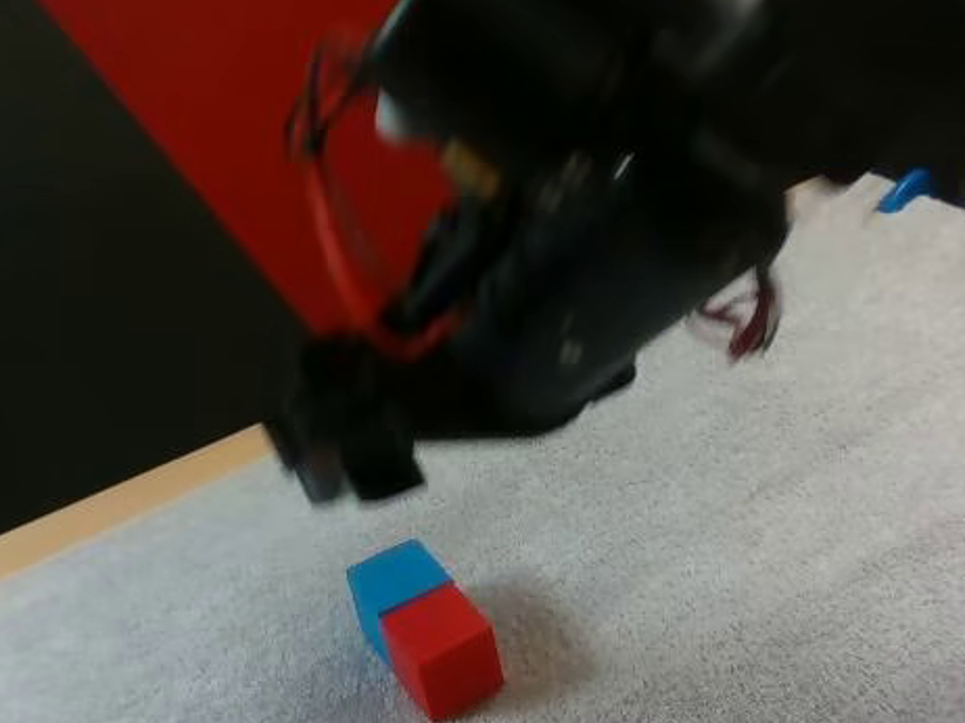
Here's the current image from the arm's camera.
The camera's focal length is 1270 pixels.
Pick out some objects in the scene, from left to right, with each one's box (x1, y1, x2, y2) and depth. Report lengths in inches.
- blue cube: [347, 539, 451, 662], 24.0 in
- red cube: [382, 583, 503, 721], 22.3 in

